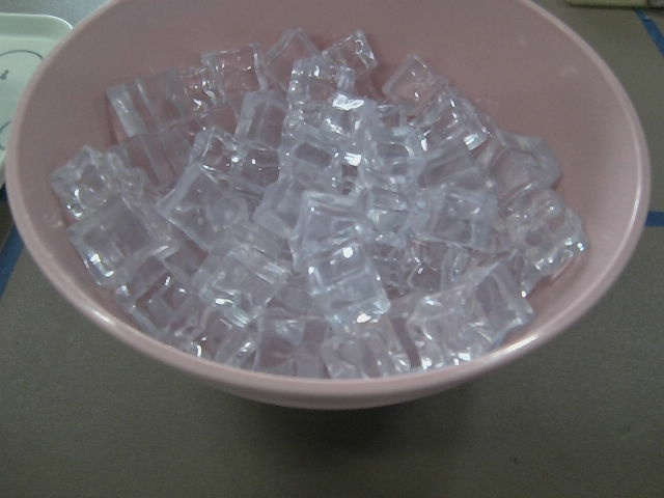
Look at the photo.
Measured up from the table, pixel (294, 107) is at 5.5 cm.
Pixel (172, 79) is 7.1 cm above the table.
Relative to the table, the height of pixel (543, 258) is 6.6 cm.
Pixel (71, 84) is 8.8 cm above the table.
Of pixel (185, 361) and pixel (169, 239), pixel (185, 361) is higher.
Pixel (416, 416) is 0.0 cm above the table.
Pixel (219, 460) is 0.0 cm above the table.
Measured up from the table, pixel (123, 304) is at 6.4 cm.
